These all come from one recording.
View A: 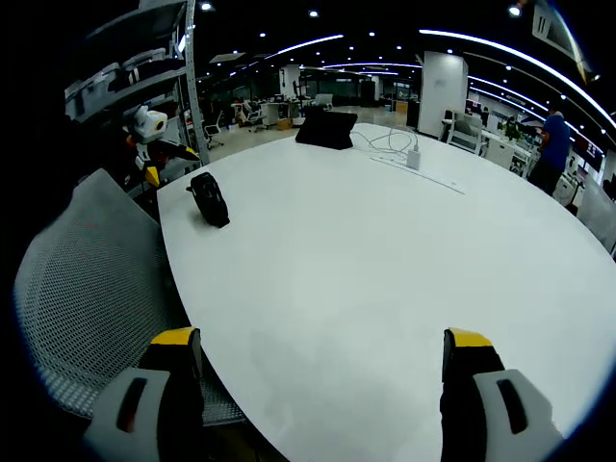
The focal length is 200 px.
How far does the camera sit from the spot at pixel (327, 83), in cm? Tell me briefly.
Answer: Maybe 499.7 centimetres.
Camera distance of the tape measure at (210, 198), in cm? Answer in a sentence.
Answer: Its depth is about 31.4 centimetres.
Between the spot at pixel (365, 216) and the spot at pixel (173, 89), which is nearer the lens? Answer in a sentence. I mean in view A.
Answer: The spot at pixel (365, 216) is in front.
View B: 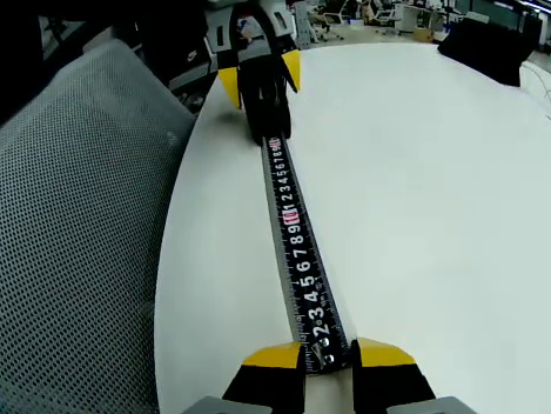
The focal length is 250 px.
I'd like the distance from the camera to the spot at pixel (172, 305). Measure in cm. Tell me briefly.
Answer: Somewhere near 16.1 centimetres.
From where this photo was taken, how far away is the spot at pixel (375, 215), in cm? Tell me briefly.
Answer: 16.9 centimetres.
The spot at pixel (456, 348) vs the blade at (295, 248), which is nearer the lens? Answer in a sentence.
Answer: The spot at pixel (456, 348) sits closer.
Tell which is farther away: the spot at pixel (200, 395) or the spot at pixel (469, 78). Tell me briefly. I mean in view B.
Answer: The spot at pixel (469, 78), I'd say.
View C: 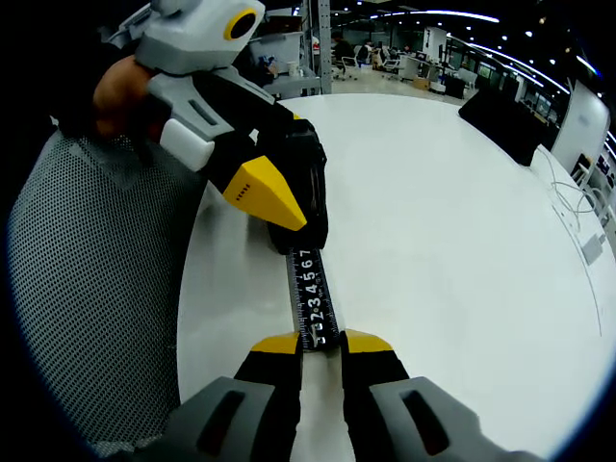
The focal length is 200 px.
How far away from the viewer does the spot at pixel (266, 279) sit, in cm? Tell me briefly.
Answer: Around 15.1 centimetres.
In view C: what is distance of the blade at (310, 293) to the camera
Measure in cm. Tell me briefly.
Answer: Looks like 13.0 centimetres.
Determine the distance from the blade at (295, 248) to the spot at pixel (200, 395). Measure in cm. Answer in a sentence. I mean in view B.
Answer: That's roughly 11.4 centimetres.
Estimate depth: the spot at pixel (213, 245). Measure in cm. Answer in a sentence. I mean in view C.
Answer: I'd estimate 17.3 centimetres.
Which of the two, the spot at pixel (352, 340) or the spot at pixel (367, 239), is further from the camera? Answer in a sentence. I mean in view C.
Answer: That would be the spot at pixel (367, 239).
